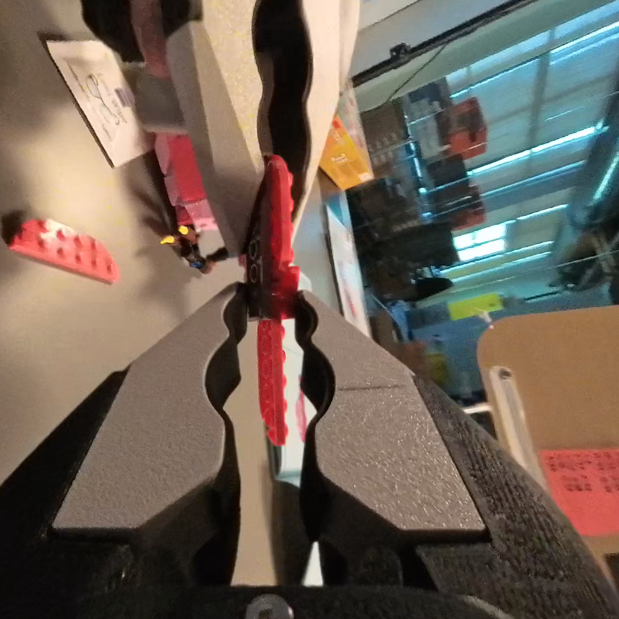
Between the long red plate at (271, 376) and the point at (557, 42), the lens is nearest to the long red plate at (271, 376).
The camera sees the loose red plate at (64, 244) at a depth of 6 inches.
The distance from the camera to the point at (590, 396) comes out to 18 inches.
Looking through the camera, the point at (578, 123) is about 203 inches away.
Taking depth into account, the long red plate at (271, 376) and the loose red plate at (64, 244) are 4 inches apart.
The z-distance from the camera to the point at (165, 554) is 2 inches.
